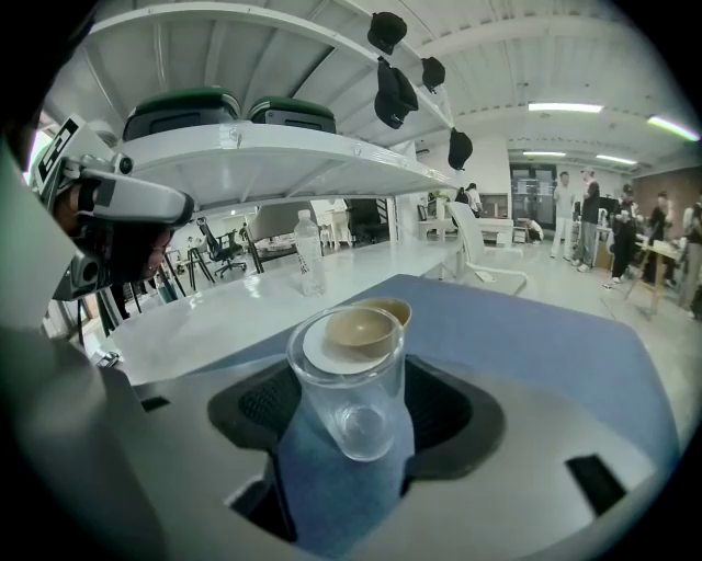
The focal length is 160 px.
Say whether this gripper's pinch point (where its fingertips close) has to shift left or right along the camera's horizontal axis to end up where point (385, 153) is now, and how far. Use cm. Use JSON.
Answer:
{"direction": "right", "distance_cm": 10.7}

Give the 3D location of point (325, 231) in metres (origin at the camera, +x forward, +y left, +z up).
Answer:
(3.767, 0.590, 1.088)

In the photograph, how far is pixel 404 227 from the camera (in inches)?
58.74

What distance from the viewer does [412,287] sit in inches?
16.16

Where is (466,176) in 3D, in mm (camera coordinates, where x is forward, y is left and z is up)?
(3495, -3083, 2704)

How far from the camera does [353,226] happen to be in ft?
6.494

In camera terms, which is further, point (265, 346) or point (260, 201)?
point (260, 201)

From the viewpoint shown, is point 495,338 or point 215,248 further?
point 215,248

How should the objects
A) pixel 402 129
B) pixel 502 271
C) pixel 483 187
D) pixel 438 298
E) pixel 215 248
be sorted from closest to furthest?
pixel 438 298, pixel 502 271, pixel 402 129, pixel 215 248, pixel 483 187

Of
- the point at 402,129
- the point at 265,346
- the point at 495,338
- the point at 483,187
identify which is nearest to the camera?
the point at 495,338

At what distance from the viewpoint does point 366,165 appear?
439mm

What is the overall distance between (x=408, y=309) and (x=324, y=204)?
3.875 metres

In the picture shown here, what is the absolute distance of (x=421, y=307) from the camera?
12.64 inches

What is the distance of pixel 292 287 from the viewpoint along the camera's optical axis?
0.551 metres

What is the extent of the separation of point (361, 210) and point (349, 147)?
6.414ft

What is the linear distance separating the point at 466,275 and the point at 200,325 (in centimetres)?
114.6

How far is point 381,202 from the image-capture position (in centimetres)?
226.3

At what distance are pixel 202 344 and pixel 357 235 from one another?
1.857 m

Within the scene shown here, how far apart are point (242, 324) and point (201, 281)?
3.661 meters

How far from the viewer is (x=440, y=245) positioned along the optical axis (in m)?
1.038

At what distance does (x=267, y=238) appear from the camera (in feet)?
3.033

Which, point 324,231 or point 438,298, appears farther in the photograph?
point 324,231

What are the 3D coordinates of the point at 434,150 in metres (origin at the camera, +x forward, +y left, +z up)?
(3.594, -2.293, 3.488)

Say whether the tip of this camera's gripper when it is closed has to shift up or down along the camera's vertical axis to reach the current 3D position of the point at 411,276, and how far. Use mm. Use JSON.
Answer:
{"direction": "up", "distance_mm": 58}

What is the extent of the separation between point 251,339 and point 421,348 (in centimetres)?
31.4

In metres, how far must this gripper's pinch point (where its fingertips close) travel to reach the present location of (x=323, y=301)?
0.322

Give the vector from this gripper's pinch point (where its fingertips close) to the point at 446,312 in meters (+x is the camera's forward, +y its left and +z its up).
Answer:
(0.182, -0.190, -0.013)
